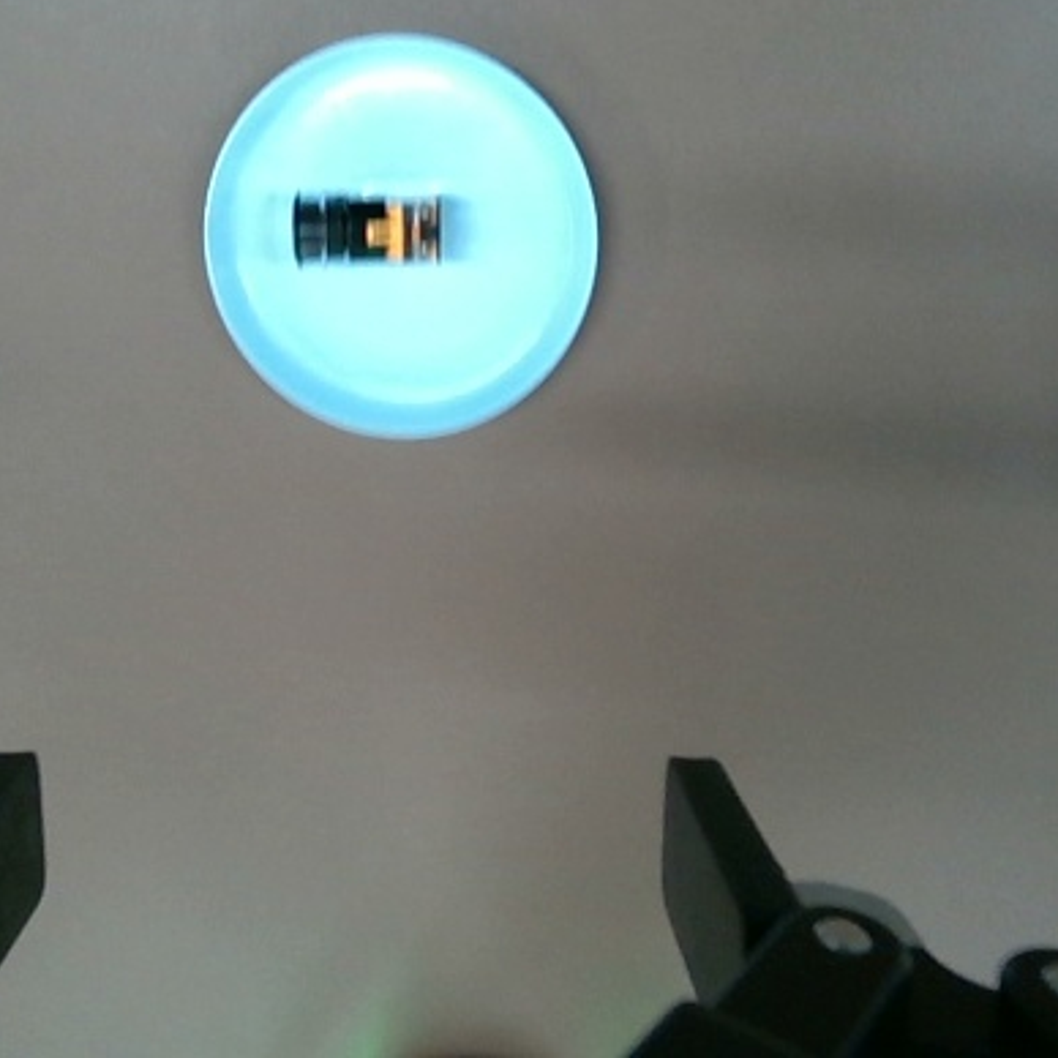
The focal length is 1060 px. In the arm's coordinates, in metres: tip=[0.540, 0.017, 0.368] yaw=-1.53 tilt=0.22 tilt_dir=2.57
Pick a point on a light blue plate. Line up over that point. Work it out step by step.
Light blue plate: at (407, 350)
Spot straight below the gripper: (493, 346)
Offset right in the image ≈ -0.043 m
Offset up in the image ≈ -0.002 m
Image right, in the arm's axes = (cos(yaw), sin(yaw)) = (cos(-1.53), sin(-1.53)) = (0.041, -0.999)
Image up, in the arm's axes = (-sin(yaw), cos(yaw)) = (0.999, 0.041)
Move = offset right * image right + offset up * image up = -0.043 * (0.041, -0.999) + (-0.002) * (0.999, 0.041) = (-0.004, 0.043) m
Target = tip + move = (0.540, 0.017) + (-0.004, 0.043) = (0.536, 0.060) m
Length of the move = sqrt((-0.004)^2 + 0.043^2) = 0.043 m
Lined up before moving (within 0.02 m)? 0.043 >= 0.02, so no
